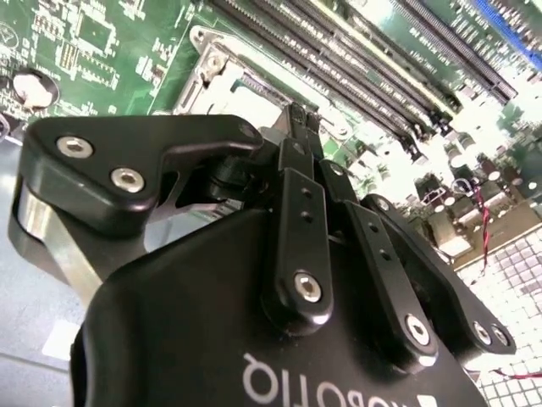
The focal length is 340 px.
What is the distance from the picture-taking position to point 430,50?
0.16 m

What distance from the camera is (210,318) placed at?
62 millimetres

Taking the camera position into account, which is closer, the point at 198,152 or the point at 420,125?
the point at 198,152

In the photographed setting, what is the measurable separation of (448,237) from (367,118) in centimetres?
9.9

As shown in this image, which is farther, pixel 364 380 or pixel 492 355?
pixel 492 355

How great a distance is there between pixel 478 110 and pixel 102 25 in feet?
0.67

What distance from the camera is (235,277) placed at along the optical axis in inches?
2.85

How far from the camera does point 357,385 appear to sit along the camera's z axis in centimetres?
6.5

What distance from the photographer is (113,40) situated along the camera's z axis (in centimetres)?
17.1

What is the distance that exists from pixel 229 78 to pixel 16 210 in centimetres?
12.0

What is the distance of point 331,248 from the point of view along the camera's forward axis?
0.10m

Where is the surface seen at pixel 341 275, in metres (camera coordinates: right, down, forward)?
(0.020, 0.020, 0.091)

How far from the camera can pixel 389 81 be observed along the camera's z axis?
0.570 feet

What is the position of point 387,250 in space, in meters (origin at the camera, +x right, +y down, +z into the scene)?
(0.034, 0.014, 0.096)

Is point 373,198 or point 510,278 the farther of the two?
point 510,278

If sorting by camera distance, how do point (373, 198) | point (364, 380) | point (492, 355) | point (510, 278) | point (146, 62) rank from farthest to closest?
1. point (510, 278)
2. point (146, 62)
3. point (373, 198)
4. point (492, 355)
5. point (364, 380)

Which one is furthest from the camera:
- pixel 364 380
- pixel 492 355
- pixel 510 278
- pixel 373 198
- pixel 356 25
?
pixel 510 278

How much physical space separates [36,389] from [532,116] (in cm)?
28.3

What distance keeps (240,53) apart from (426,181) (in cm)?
14.2

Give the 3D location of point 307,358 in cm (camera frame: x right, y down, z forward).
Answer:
(0.8, 3.1, 6.5)

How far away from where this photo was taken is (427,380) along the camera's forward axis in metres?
0.07

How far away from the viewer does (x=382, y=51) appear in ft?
0.54

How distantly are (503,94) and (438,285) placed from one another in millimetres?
120
